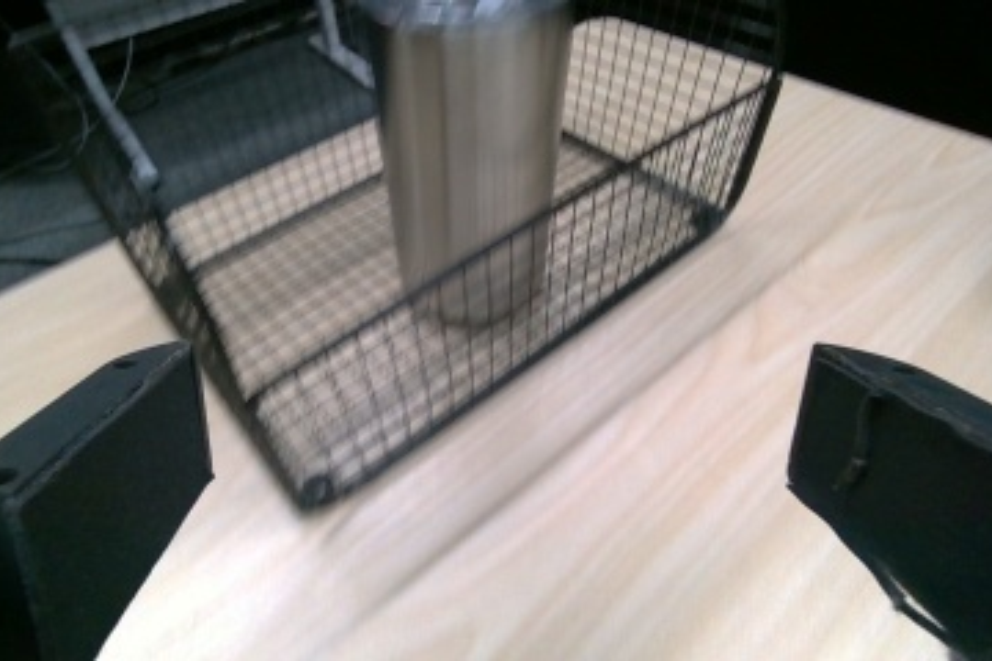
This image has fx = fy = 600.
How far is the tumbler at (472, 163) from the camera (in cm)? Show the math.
Physical span ~ 8.3 cm
Edge pixels: (384, 163), (555, 163)
Apparent span = 555 - 384 = 171 px
Depth = focal length * physical span / apparent span = 600 * 8.3 / 171 = 29.1 cm
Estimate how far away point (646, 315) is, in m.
0.342
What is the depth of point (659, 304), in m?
0.347
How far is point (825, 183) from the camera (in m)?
0.411
